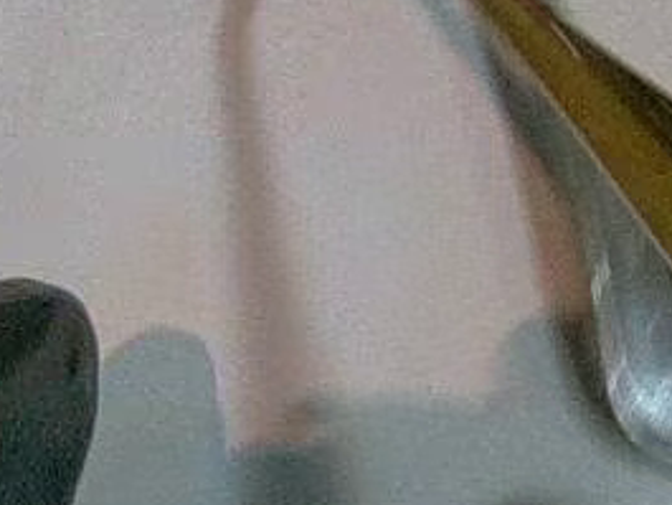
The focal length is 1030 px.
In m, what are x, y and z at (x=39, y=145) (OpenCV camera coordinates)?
(-0.039, -0.014, 0.135)

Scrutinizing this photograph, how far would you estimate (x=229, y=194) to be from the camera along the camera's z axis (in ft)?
0.427

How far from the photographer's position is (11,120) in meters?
0.137

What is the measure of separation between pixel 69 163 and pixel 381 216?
0.041 meters

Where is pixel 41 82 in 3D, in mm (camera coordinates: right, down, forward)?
(-40, -23, 141)

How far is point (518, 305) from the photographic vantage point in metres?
0.120

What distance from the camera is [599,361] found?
0.378 ft

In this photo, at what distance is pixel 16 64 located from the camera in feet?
0.466

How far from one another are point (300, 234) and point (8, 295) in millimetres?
41

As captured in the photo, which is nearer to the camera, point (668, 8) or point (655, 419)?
point (655, 419)

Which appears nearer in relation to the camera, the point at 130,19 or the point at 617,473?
the point at 617,473

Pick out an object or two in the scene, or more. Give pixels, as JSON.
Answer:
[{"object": "spoon", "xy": [604, 92]}]

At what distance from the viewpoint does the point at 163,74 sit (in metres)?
0.141

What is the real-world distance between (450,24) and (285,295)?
0.159ft

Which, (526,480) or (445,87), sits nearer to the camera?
(526,480)

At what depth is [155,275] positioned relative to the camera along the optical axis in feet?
0.407

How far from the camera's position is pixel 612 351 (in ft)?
0.371
